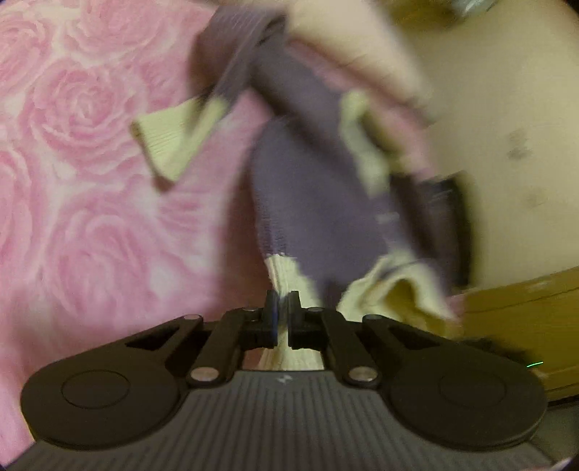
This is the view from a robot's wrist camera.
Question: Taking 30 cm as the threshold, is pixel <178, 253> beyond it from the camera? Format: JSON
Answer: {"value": false}

